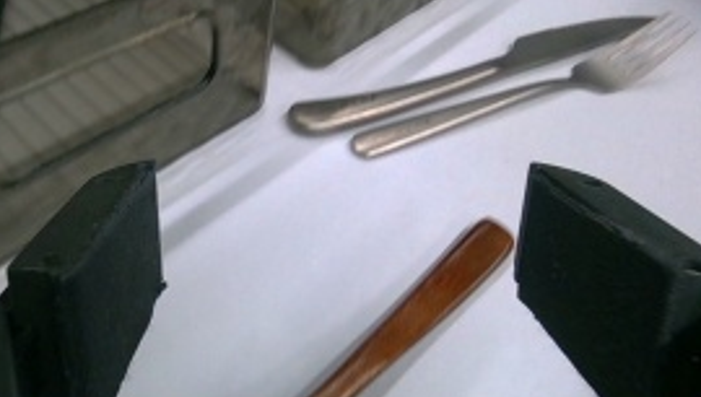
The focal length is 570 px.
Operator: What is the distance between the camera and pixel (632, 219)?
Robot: 3.2 inches
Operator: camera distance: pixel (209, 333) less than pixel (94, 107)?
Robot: yes
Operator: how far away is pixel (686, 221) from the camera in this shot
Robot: 9.8 inches
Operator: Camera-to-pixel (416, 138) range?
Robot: 9.7 inches
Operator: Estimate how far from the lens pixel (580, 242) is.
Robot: 3.4 inches
